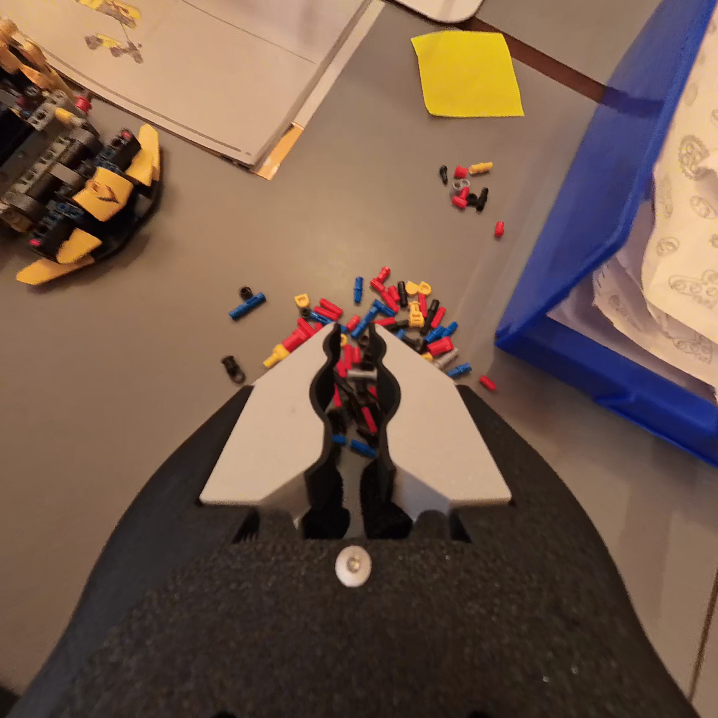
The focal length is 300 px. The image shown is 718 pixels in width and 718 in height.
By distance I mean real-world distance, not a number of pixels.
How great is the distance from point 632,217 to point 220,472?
143 millimetres

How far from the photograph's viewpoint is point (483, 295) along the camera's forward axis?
0.201 m

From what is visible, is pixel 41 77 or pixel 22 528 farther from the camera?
pixel 41 77

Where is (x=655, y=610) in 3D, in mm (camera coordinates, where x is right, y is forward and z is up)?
(167, 169, -141)

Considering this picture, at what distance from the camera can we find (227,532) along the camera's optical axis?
5.8 cm

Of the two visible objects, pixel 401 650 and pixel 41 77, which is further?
pixel 41 77

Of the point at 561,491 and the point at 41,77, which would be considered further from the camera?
the point at 41,77

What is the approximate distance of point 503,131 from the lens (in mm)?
229

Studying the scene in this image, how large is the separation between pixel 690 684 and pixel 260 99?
1.454 ft

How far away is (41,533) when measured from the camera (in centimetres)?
15.4

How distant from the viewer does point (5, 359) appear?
0.553ft

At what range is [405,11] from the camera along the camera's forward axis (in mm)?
245

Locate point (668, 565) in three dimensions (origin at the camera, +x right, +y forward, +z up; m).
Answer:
(0.179, 0.175, -0.120)

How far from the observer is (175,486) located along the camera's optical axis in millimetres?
66

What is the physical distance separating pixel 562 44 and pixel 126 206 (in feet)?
1.189

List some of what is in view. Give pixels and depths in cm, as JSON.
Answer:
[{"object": "booklet", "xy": [186, 70], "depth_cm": 21.5}, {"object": "yellow sticky note", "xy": [468, 73], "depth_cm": 23.5}]

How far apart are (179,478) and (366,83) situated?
11.35 inches

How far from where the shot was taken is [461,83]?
23.3 centimetres
